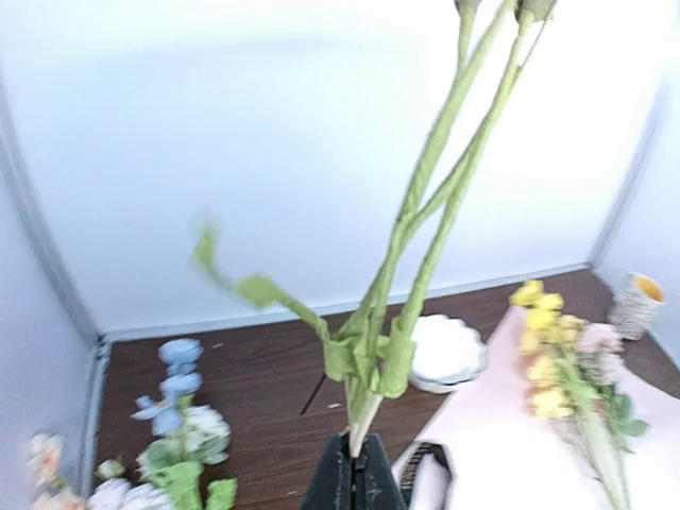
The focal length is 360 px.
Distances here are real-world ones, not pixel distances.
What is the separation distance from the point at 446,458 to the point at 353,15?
22.92 inches

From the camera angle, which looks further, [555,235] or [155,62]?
[555,235]

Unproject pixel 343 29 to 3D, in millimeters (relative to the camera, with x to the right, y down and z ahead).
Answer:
(-6, -290, 373)

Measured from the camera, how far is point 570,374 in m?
0.47

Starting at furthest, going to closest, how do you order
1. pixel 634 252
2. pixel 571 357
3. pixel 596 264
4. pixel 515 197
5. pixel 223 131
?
pixel 596 264
pixel 634 252
pixel 515 197
pixel 571 357
pixel 223 131

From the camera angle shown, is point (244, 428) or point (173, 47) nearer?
point (173, 47)

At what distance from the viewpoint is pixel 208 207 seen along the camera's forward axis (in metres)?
0.47

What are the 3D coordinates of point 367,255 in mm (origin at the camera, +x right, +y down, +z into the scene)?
(31, -18, 604)

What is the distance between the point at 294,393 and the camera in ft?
1.62

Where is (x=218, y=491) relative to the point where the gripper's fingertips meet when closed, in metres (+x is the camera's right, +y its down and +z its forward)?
(-0.158, 0.218, 0.259)

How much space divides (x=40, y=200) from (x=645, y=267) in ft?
4.02

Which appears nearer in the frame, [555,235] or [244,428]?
[244,428]

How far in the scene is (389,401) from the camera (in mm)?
497

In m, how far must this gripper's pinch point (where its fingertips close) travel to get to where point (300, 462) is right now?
0.38

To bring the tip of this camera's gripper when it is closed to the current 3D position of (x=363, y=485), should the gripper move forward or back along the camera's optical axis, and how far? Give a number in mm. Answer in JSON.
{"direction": "back", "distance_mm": 23}

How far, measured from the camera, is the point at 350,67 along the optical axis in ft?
1.33

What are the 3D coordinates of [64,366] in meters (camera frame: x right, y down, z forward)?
(-0.451, 0.158, 0.428)

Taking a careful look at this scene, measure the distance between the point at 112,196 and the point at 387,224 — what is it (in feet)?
1.39

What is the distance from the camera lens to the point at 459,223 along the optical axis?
0.62 m

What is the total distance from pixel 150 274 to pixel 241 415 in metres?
0.26

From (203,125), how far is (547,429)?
65.2 cm

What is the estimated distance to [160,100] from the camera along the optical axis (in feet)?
1.19

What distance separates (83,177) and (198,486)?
0.43 m

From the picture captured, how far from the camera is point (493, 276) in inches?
29.20

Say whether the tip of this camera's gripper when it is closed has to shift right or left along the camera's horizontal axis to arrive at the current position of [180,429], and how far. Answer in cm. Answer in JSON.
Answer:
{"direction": "left", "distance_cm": 20.8}

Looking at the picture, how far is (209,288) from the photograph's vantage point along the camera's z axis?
554 mm

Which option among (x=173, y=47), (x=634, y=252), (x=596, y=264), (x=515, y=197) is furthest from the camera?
(x=596, y=264)
